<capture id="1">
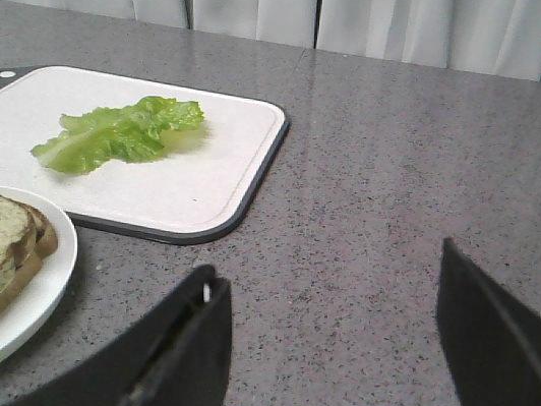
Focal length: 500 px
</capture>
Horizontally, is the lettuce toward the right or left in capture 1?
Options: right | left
left
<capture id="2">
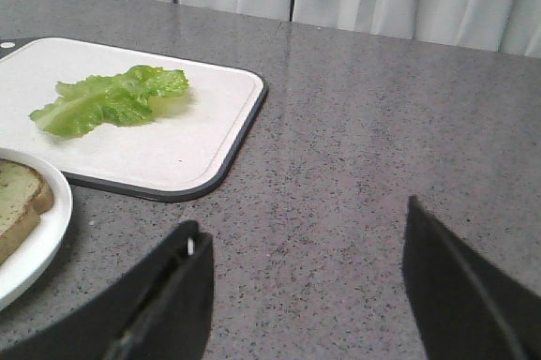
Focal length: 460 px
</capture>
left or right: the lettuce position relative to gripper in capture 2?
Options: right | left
left
